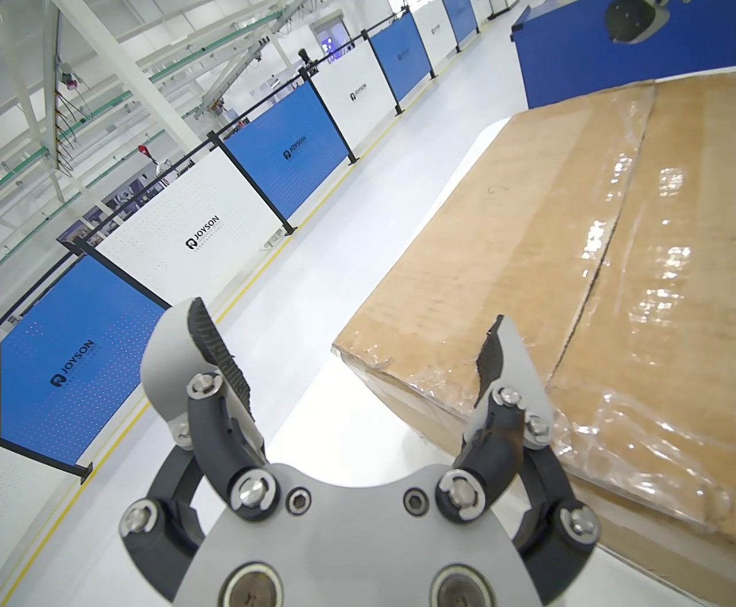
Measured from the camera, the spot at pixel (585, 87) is 0.74 m away.
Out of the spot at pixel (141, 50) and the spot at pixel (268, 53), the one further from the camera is the spot at pixel (268, 53).
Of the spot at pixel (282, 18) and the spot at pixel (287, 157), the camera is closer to the spot at pixel (287, 157).
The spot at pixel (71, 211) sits 6.27 m from the camera.
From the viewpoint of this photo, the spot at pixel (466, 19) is 5.08 m away.
